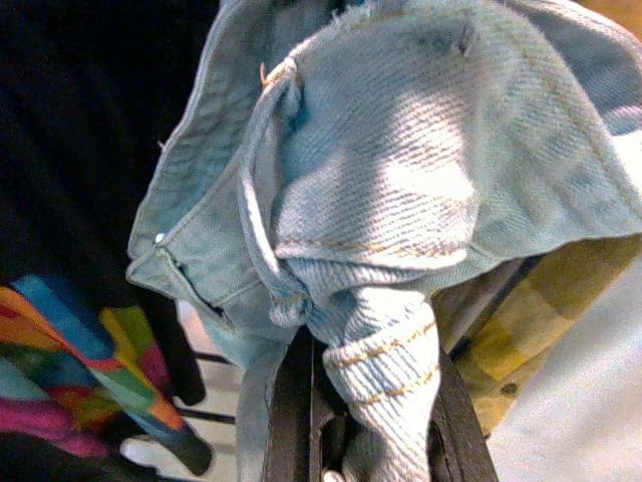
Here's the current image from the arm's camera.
**Question:** Estimate depth: pixel (289, 201). Answer in a sentence.
**Answer:** Looking through the camera, pixel (289, 201) is about 67 millimetres away.

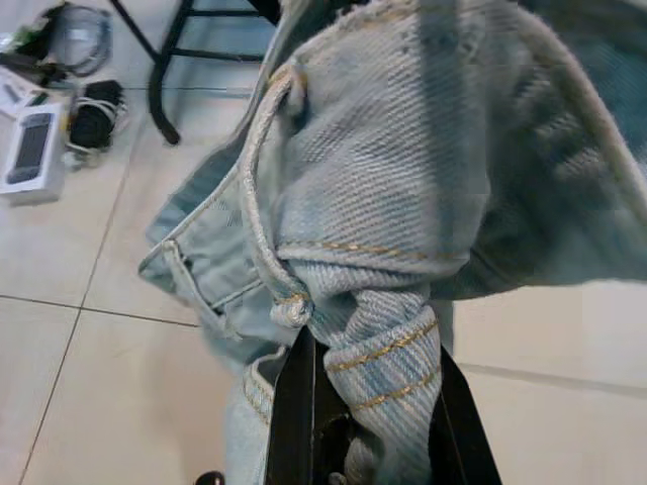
**Question:** Estimate depth: pixel (281, 173). Answer in a sentence.
**Answer:** Looking through the camera, pixel (281, 173) is about 75 millimetres away.

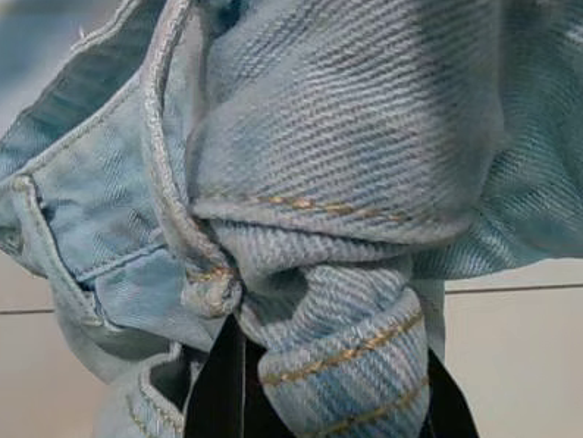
**Question:** Estimate depth: pixel (129, 3). Answer in a sentence.
**Answer:** Looking through the camera, pixel (129, 3) is about 106 millimetres away.

